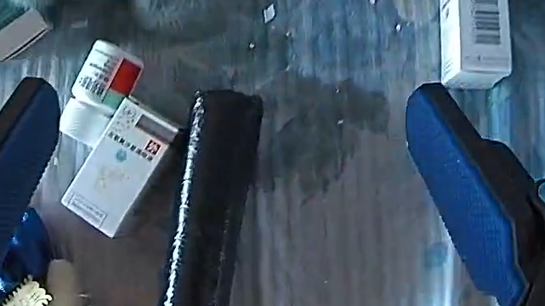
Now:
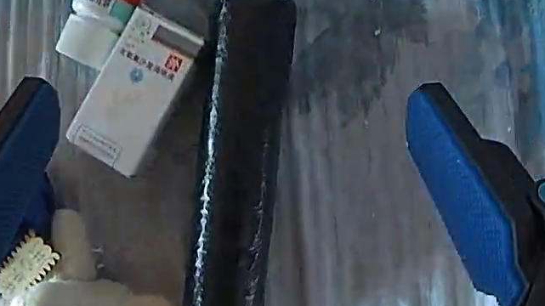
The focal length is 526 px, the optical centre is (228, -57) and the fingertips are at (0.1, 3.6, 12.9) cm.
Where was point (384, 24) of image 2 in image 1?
[347, 115]
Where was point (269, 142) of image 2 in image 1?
[230, 219]
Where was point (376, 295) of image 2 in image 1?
out of view
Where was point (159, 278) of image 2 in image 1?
out of view
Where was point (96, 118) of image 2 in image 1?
[87, 188]
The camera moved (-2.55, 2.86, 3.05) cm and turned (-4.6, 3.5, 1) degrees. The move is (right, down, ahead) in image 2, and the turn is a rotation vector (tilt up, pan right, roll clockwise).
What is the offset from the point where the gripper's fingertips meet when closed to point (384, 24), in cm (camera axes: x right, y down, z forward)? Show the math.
In image 1: (347, 115)
Lens distortion: noticeable, but triangulation still works here
Without the rotation = (347, 115) rotated by (4.6, -3.5, -1) degrees = (314, 66)
Disparity in x = 314 − 384 = -70 px
Pixels from centre = 314 − 228 = 86 px
Depth = (focal length × move right − pixels from centre × move ahead) / disparity = (526 × (-2.55) − 86 × 3.05) / (-70) = (-1341.3 − 262.3) / (-70) = -1603.6 / (-70) = 22.9 cm
Right of the camera ≈ 7.1 cm
Down from the camera ≈ 3.6 cm
From the fingertips = (right, down, depth) − fingertips = (7.1, 3.6, 22.9) − (0.1, 3.6, 12.9) = (7.0, 0.0, 10.0) cm
Between the fingers? no
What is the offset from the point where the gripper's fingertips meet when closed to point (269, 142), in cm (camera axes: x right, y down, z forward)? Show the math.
In image 1: (230, 219)
Lens distortion: noticeable, but triangulation still works here
Without the rotation = (230, 219) rotated by (4.6, -3.5, -1) degrees = (203, 168)
Disparity in x = 203 − 269 = -66 px
Pixels from centre = 203 − 228 = -25 px
Depth = (focal length × move right − pixels from centre × move ahead) / disparity = (526 × (-2.55) − (-25) × 3.05) / (-66) = (-1341.3 − (-76.25)) / (-66) = -1265.05 / (-66) = 19.2 cm
Right of the camera ≈ 1.5 cm
Down from the camera ≈ 7.6 cm
From the fingertips = (right, down, depth) − fingertips = (1.5, 7.6, 19.2) − (0.1, 3.6, 12.9) = (1.4, 4.0, 6.3) cm
Between the fingers? no
